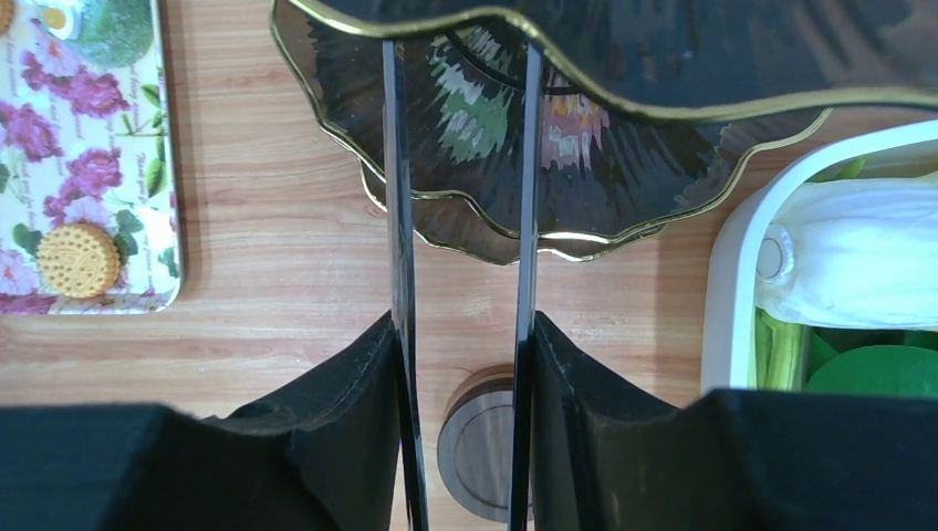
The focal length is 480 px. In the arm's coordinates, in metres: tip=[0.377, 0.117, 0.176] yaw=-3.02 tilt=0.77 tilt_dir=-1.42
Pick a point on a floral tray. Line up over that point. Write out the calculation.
Floral tray: pixel (86, 149)
Where the gripper would land: (465, 265)
Gap right in the image ≈ -0.241 m
Gap up in the image ≈ 0.075 m
Image right, in the arm's axes = (cos(yaw), sin(yaw)) = (cos(-3.02), sin(-3.02)) = (-0.993, -0.121)
Image up, in the arm's axes = (-sin(yaw), cos(yaw)) = (0.121, -0.993)
Move = gap right × image right + gap up × image up = -0.241 × (-0.993, -0.121) + 0.075 × (0.121, -0.993) = (0.248, -0.045) m
New position = tip + move = (0.377, 0.117) + (0.248, -0.045) = (0.625, 0.072) m
Distance to move = √(0.248² + (-0.045)²) = 0.252 m
Already lined up (within 0.02 m)? 0.252 ≥ 0.02, so no
